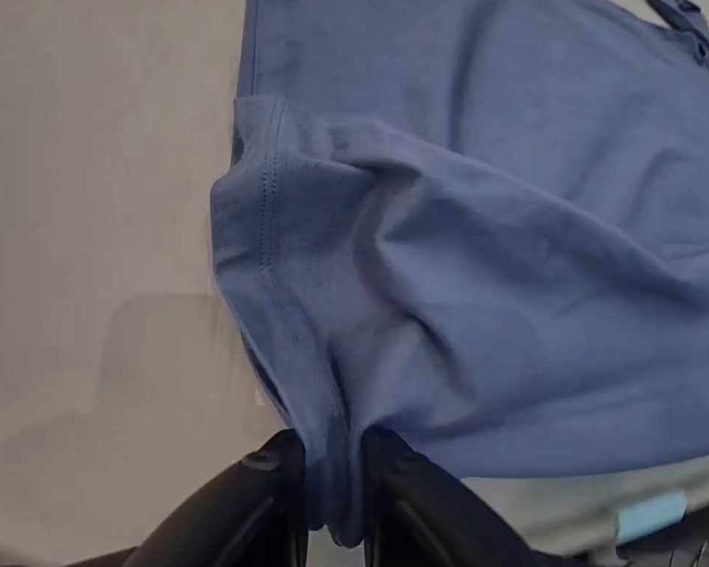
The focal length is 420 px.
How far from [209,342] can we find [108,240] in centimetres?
5.6

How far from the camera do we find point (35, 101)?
0.493 ft

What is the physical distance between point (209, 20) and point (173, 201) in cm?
11.3

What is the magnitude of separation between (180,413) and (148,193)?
8.6cm

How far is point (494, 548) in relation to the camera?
60mm

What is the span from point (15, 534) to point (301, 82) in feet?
0.749

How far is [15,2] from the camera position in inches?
6.46

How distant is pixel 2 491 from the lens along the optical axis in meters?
0.105

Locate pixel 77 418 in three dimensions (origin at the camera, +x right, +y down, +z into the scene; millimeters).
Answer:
(-96, 49, 122)

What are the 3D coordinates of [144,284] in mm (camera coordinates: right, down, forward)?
(-76, 1, 141)

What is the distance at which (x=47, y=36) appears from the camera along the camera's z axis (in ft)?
0.531

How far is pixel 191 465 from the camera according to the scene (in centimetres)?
13.0

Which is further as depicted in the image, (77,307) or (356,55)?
(356,55)

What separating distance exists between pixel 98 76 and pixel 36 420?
0.513 feet

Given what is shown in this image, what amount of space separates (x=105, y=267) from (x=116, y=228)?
16 millimetres

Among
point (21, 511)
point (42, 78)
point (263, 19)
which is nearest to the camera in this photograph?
point (21, 511)

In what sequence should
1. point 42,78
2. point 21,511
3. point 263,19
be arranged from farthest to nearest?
point 263,19
point 42,78
point 21,511

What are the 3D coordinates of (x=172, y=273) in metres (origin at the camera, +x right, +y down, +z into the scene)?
(-0.066, -0.003, 0.144)

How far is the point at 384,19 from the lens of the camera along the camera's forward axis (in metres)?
0.206

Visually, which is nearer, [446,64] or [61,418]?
[61,418]

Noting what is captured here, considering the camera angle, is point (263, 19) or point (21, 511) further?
point (263, 19)

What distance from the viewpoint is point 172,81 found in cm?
16.9

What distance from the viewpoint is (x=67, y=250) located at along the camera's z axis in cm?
13.7
